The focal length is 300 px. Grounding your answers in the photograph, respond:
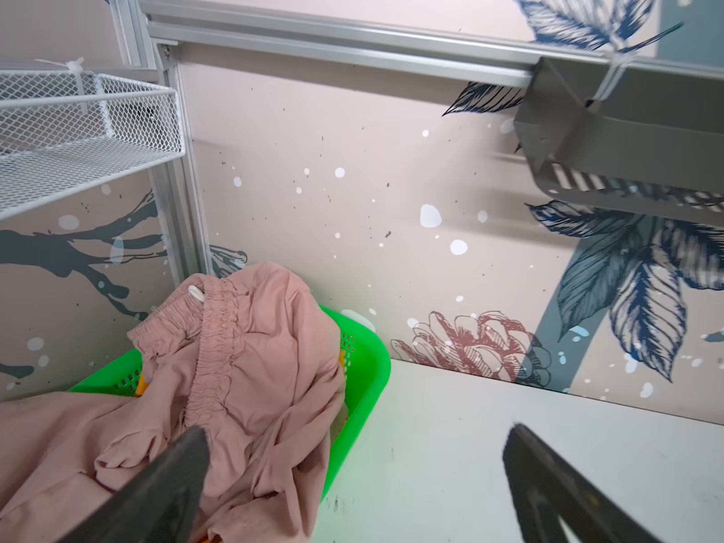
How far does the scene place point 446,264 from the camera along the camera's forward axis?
454 mm

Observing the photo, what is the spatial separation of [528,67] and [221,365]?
42.3 centimetres

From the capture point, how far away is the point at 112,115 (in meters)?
0.266

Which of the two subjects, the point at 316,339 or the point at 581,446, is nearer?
the point at 316,339

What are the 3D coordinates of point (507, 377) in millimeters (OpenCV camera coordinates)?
(250, 169, 534)

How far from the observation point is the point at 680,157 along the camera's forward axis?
20.4cm

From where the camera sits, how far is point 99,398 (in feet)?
0.981

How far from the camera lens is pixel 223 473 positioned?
11.03 inches

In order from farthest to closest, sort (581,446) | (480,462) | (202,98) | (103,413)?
(581,446)
(480,462)
(202,98)
(103,413)

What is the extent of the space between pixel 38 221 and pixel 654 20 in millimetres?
617

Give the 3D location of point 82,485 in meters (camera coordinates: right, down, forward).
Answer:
(-0.230, 0.164, 0.248)

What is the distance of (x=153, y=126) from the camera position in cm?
27.5

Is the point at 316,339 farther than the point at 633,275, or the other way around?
the point at 633,275

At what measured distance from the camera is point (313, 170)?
0.407 metres

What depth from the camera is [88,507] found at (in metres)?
0.242

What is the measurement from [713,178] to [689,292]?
0.322 meters

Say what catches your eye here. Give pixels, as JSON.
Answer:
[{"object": "green plastic mesh basket", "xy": [369, 367]}]

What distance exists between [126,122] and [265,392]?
0.281 metres
